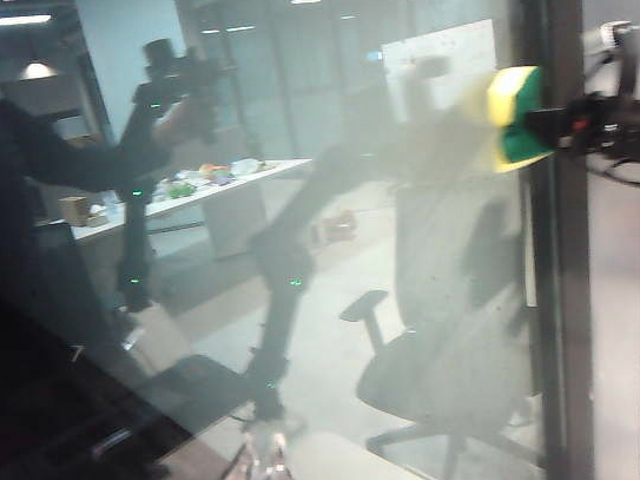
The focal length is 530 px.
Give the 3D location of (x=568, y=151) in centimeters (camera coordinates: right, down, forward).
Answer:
(25.4, -9.0, 55.4)

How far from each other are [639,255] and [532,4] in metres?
0.436

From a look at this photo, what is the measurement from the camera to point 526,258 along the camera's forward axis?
772mm

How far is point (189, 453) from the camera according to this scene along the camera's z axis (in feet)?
3.591

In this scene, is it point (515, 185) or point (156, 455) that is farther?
point (156, 455)

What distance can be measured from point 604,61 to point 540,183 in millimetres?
218

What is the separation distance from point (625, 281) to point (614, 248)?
0.080 meters

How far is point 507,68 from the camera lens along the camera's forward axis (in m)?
0.682

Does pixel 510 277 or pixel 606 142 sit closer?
pixel 606 142

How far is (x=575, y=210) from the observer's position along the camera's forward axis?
2.331 feet

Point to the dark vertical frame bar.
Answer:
(562, 319)

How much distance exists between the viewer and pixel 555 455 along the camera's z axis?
2.855 feet

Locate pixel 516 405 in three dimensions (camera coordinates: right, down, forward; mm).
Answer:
(314, 264, 859)

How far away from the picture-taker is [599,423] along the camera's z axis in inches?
32.25

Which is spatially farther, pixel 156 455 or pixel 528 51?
pixel 156 455

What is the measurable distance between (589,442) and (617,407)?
90 mm

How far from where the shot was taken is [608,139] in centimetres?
52.6

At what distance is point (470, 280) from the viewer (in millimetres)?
789

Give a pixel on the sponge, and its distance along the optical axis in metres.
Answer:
[512, 118], 0.625 metres
